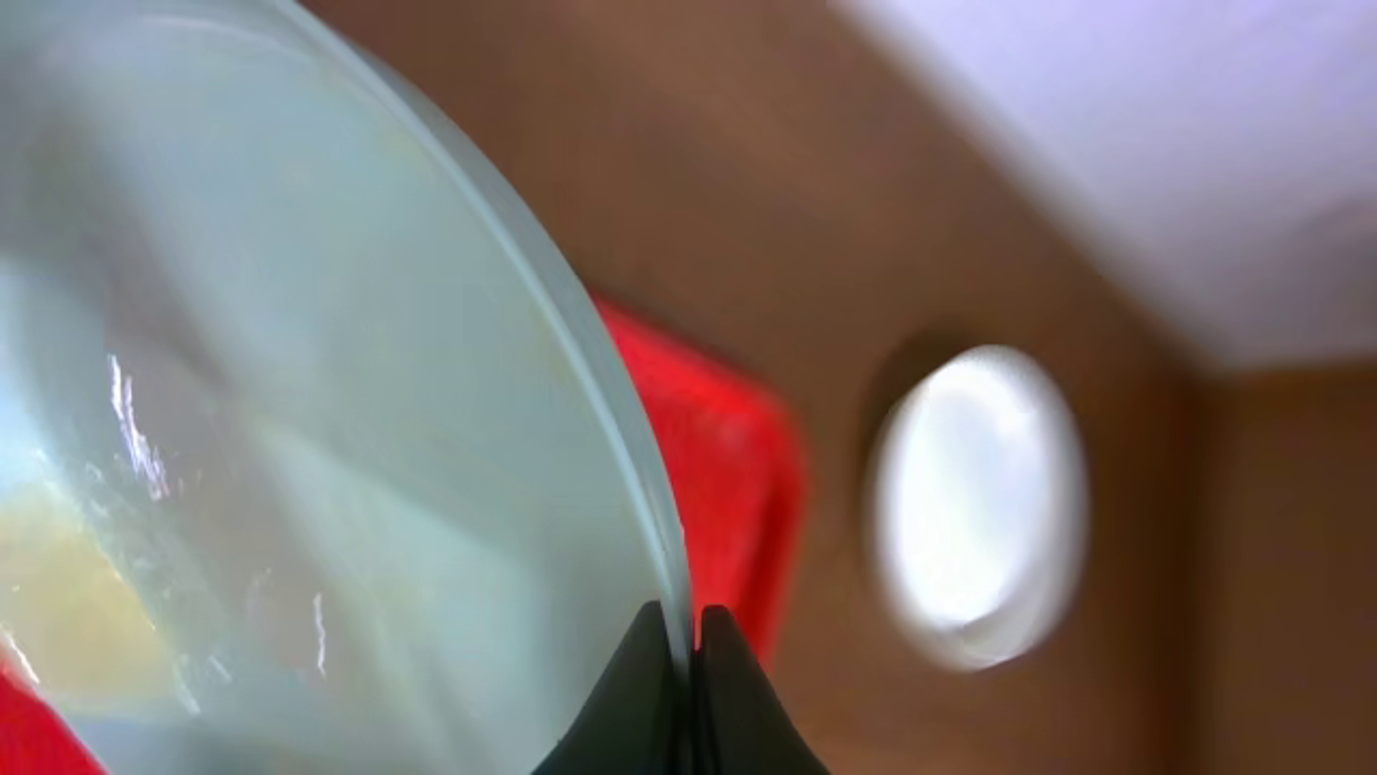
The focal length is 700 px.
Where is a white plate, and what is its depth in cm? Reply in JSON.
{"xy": [980, 506], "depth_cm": 43.8}
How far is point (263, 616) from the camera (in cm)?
11.9
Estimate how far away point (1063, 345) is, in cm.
53.5
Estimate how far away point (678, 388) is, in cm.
32.0
